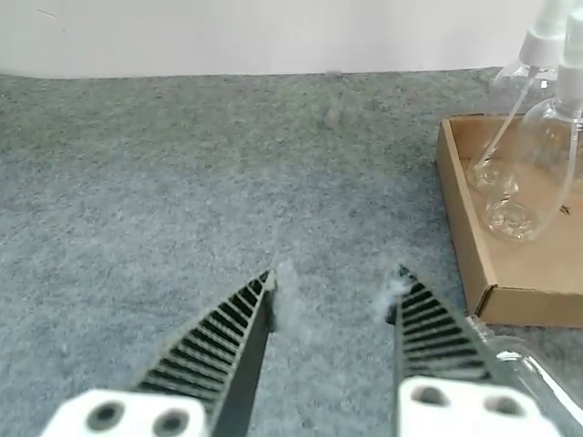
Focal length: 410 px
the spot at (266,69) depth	17.8 inches
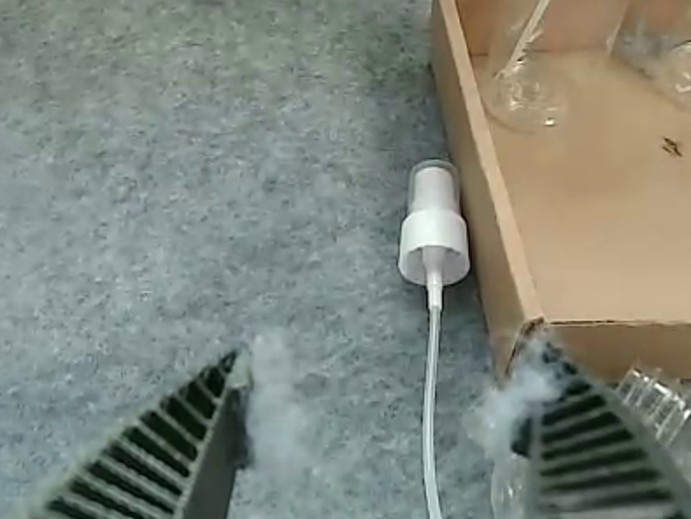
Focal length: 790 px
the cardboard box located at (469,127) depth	10.2 inches
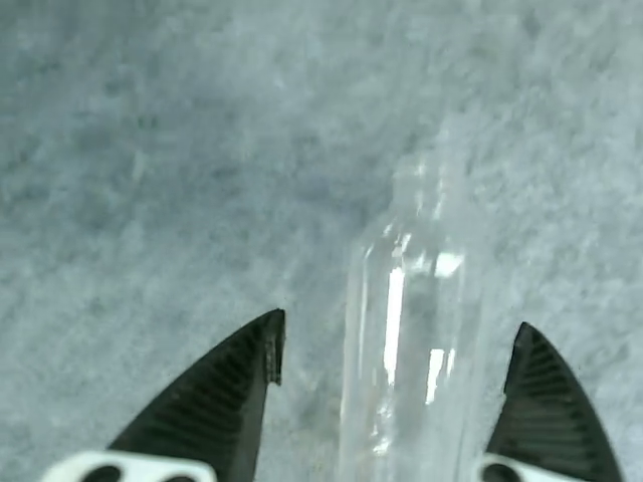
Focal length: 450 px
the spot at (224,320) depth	6.1 inches
